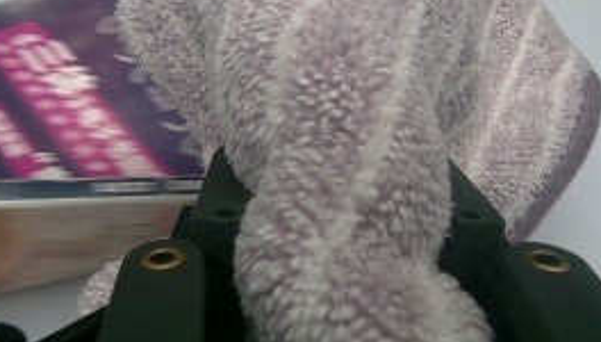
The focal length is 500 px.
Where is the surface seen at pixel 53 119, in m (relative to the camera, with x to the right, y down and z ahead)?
(-0.095, -0.020, 0.187)

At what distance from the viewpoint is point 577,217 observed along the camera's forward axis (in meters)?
0.19

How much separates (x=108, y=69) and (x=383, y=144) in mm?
165

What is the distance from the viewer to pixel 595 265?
17.4cm

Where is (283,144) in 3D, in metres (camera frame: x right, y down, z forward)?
(-0.003, -0.004, 0.078)

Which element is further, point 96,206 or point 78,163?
point 78,163

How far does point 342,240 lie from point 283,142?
0.77 inches

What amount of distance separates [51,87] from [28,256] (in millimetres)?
102

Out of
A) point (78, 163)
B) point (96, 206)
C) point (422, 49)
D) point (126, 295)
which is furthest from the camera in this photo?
point (78, 163)

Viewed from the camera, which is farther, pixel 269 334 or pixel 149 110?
pixel 149 110

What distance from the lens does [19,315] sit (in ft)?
0.45

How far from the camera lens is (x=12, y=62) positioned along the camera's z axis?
0.663 feet

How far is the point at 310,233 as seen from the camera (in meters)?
0.07

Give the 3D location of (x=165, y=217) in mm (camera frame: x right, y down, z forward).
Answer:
(-32, 11, 115)

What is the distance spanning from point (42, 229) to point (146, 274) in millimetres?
65

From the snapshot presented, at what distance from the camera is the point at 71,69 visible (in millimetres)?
203

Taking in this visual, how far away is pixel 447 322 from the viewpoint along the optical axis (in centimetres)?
6.2

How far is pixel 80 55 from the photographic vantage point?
0.683ft

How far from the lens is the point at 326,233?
0.223ft

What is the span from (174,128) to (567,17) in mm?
222

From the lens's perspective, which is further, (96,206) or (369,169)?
(96,206)

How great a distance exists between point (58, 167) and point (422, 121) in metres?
0.14

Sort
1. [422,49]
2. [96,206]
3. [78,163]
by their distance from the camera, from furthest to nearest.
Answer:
[78,163] > [96,206] > [422,49]
